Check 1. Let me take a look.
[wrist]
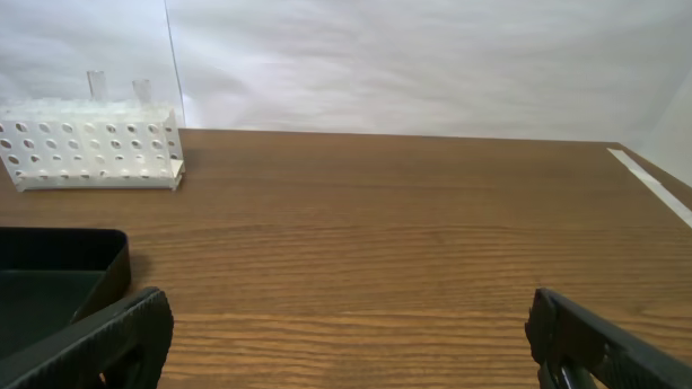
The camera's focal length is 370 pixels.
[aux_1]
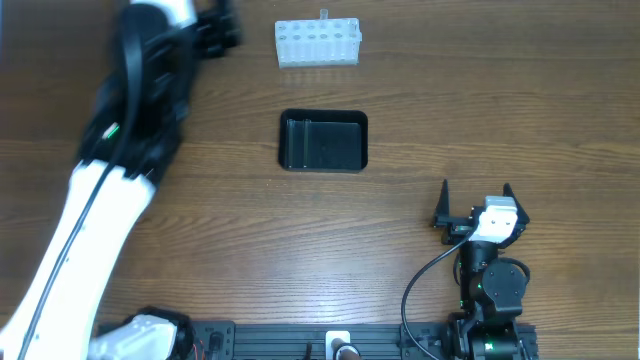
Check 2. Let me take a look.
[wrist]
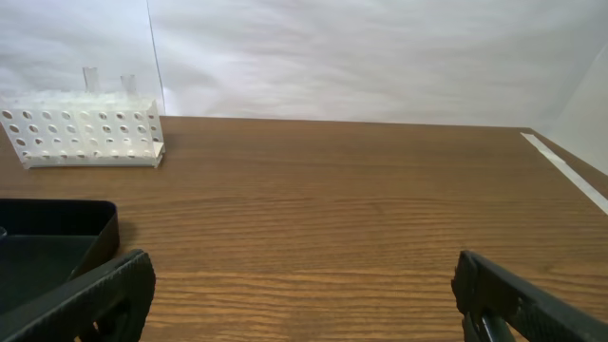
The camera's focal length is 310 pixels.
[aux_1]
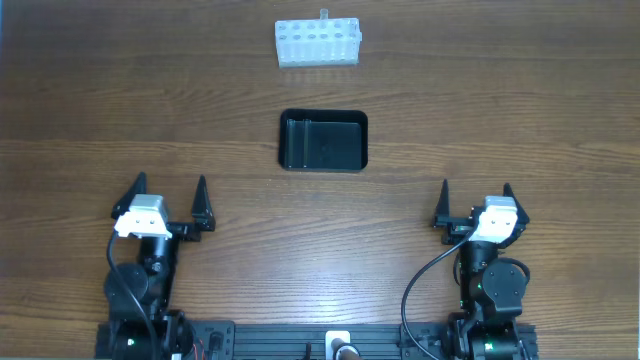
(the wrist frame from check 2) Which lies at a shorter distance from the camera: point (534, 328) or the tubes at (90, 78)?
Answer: point (534, 328)
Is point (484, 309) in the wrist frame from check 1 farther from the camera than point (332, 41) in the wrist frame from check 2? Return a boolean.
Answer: false
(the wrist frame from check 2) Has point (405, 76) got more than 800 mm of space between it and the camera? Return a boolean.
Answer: false
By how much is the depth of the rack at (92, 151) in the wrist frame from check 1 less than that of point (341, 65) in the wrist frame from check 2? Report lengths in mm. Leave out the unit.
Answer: 159
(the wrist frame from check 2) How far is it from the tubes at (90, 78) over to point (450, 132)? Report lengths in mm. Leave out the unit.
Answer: 690
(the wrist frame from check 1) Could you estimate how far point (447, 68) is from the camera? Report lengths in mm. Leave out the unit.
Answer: 579
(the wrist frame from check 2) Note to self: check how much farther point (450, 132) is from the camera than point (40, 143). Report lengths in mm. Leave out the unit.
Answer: 216
